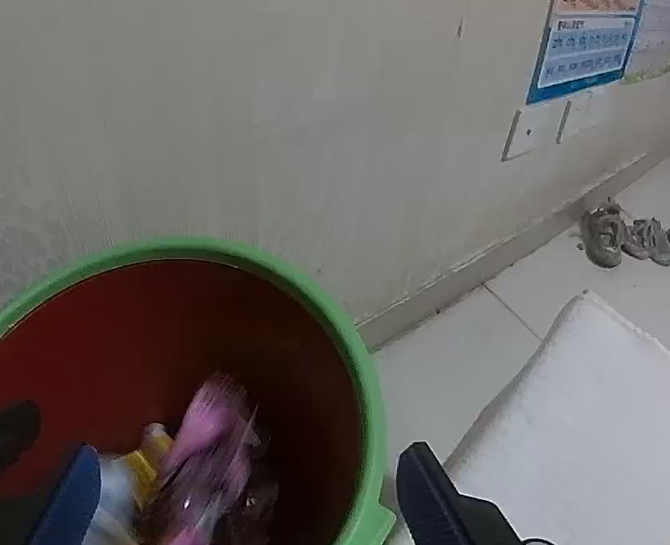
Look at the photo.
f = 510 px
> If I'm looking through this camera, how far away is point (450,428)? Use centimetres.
77.4cm
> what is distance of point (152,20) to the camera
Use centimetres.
30.5cm
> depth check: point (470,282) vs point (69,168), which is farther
point (470,282)
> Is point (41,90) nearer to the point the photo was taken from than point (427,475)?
no
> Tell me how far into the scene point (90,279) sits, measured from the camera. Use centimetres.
29.4cm
